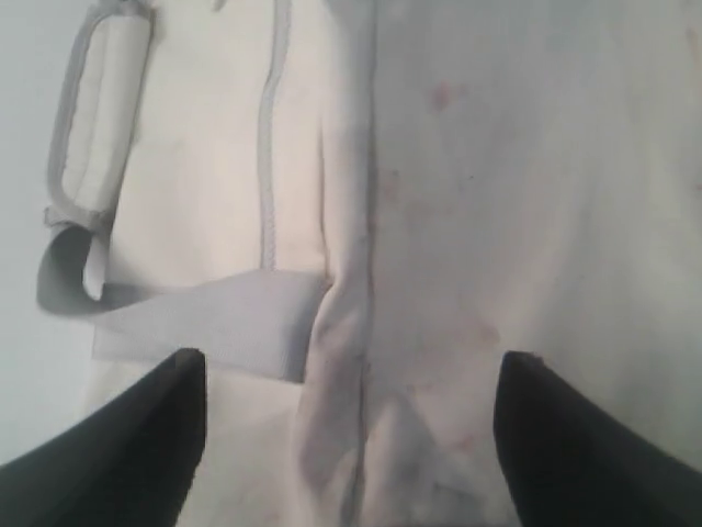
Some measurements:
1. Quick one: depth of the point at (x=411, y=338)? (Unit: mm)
213 millimeters.
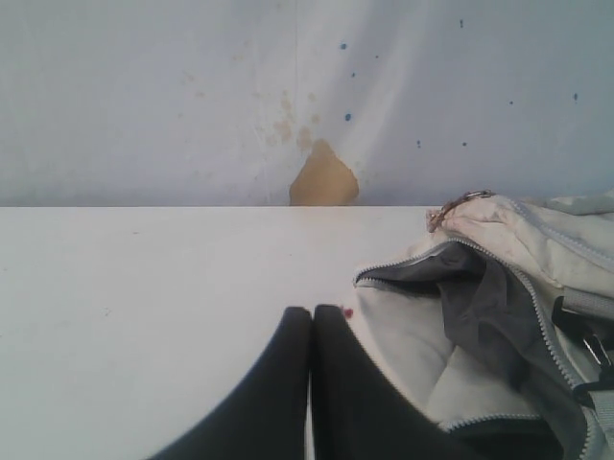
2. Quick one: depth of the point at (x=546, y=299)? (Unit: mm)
330 millimeters.
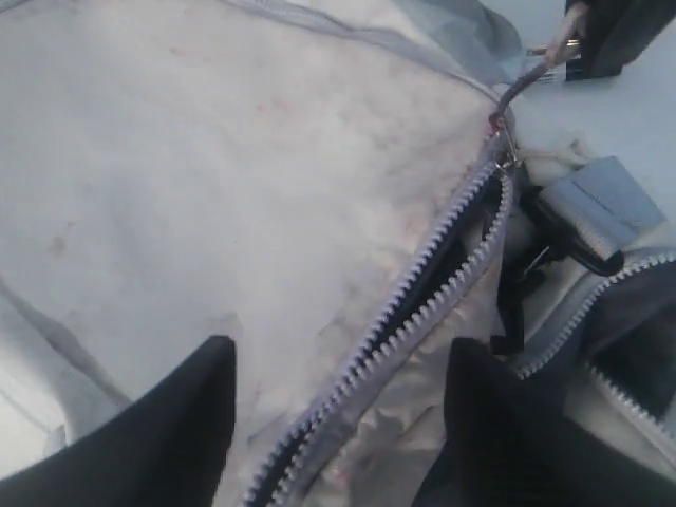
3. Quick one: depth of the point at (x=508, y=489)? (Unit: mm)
82 millimeters.
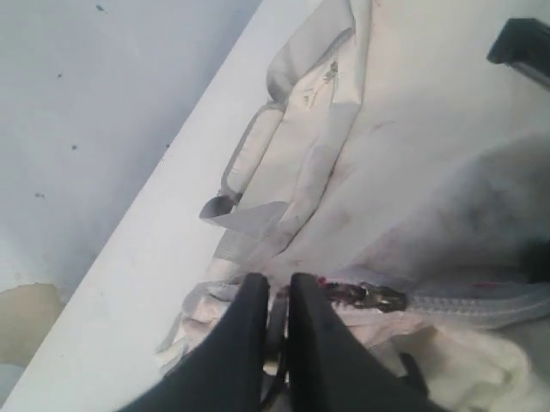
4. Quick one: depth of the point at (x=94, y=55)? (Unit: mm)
564 millimeters.
